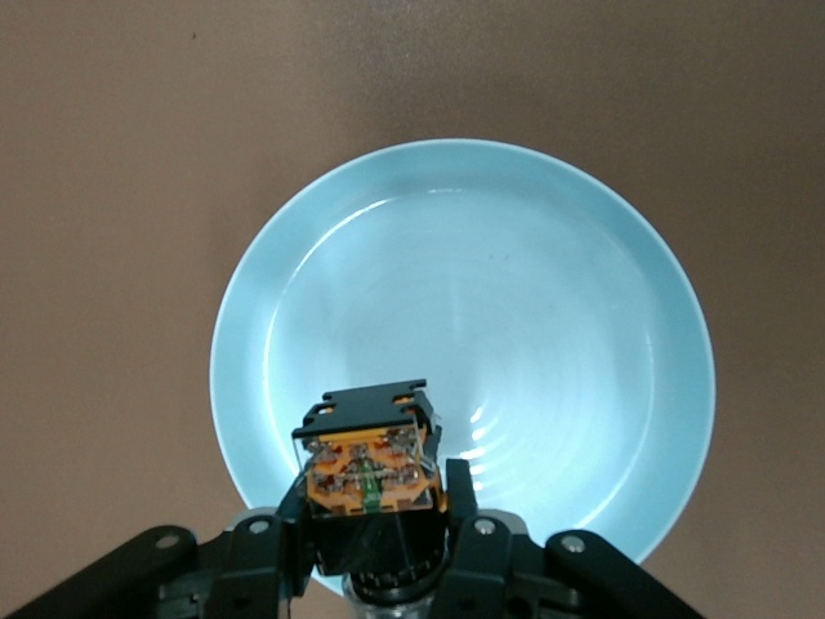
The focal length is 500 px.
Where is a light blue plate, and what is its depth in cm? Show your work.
Pixel: (477, 267)
Endpoints: (223, 303), (711, 371)
Size in the image = sqrt((711 - 223)^2 + (371 - 303)^2) = 493 px
Physical size: about 17.8 cm
Depth = focal length * physical size / size in the image = 500 * 17.8 / 493 = 18.1 cm
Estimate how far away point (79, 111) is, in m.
0.21
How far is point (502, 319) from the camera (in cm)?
19.1
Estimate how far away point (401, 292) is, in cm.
19.4
